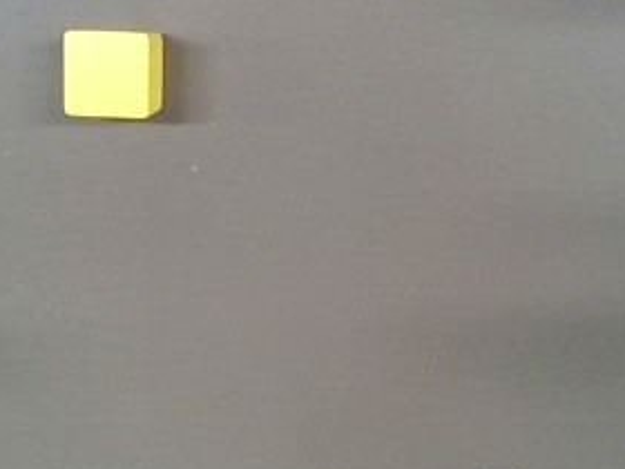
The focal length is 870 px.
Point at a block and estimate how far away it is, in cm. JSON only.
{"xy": [110, 74], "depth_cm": 49.6}
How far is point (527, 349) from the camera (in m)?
0.568
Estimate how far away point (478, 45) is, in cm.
53.5
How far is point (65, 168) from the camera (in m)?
0.559
